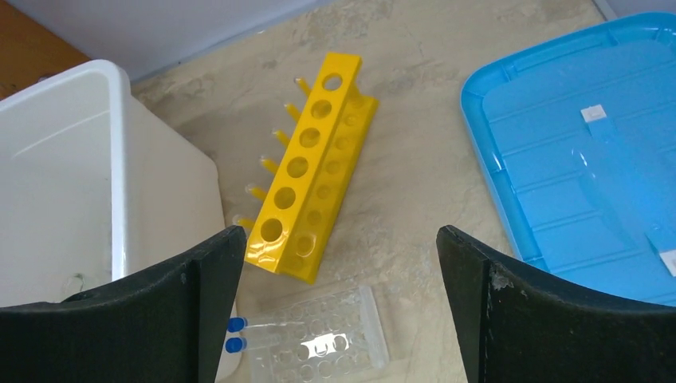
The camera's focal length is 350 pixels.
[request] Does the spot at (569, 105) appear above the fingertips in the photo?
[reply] yes
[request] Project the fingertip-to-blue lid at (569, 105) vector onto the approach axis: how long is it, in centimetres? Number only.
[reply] 21.6
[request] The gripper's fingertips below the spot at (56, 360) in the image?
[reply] no
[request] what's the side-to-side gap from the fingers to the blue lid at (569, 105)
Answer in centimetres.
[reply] right 23.8
